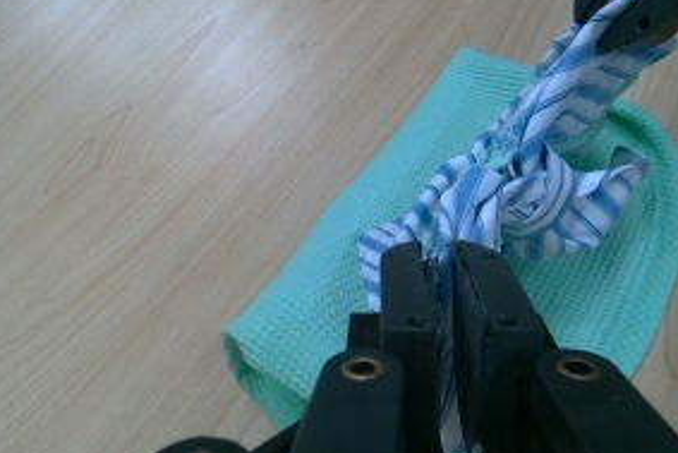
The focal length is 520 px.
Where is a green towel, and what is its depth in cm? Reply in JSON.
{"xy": [600, 291], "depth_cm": 18.5}
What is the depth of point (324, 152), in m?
0.236
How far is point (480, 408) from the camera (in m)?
0.078
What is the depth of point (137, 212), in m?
0.235
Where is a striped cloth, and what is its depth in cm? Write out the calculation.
Pixel: (537, 212)
Opposite edges: (485, 132), (597, 243)
Size in pixels = √((597 - 485)² + (243 - 132)²) = 158 px
Physical size ≈ 4.8 cm
Depth = focal length · physical size / size in pixels = 520 · 4.8 / 158 = 15.8 cm
